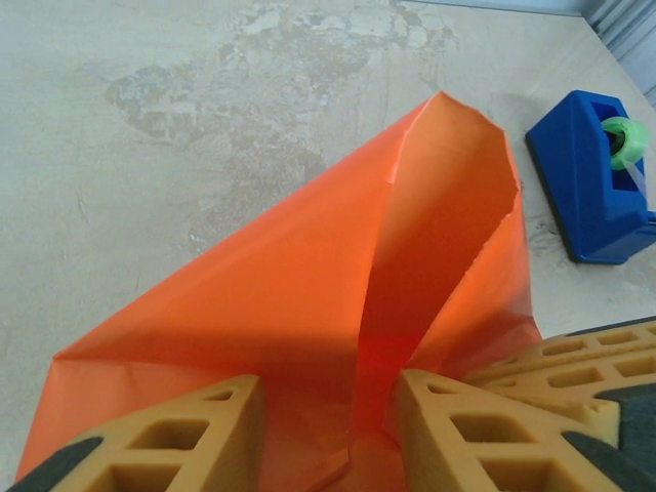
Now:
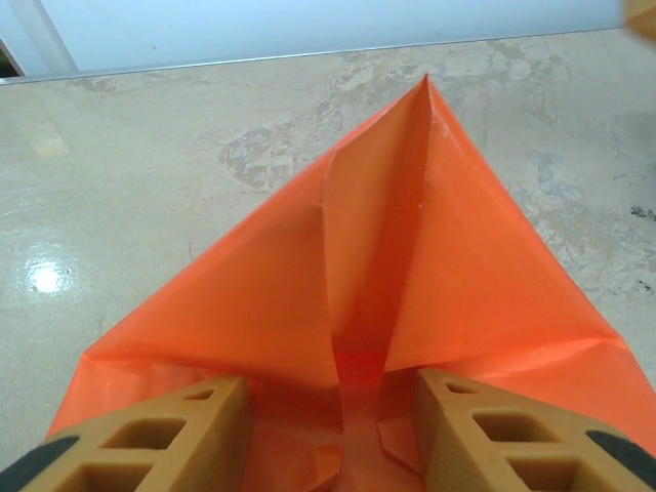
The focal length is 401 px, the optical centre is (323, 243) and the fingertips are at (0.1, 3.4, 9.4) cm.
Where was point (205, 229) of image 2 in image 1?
[96, 183]
